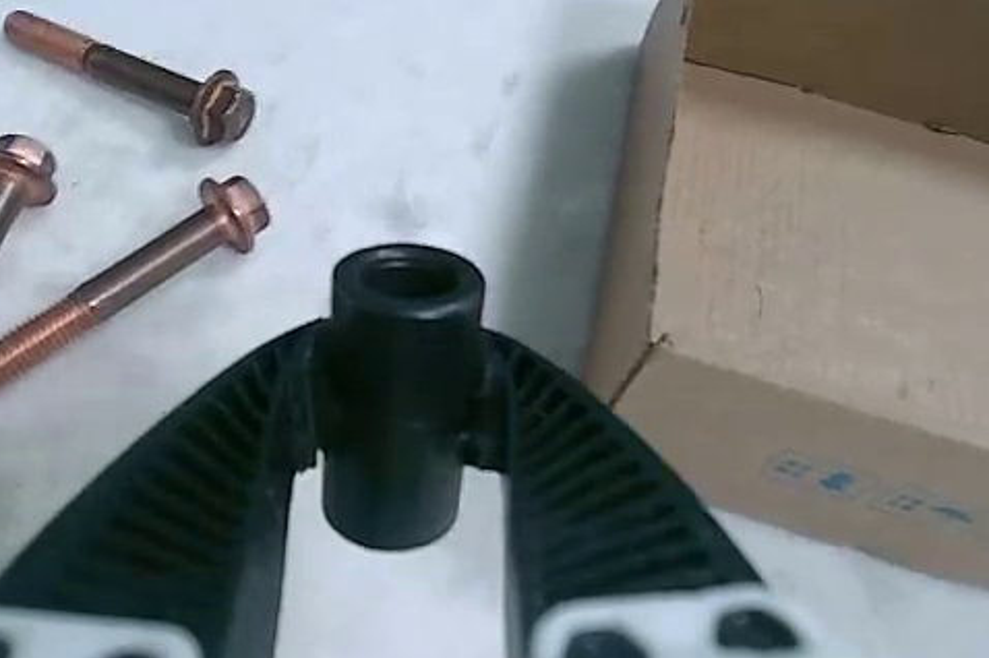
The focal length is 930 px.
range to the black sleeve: 12.1 centimeters.
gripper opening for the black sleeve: 2.5 centimeters.
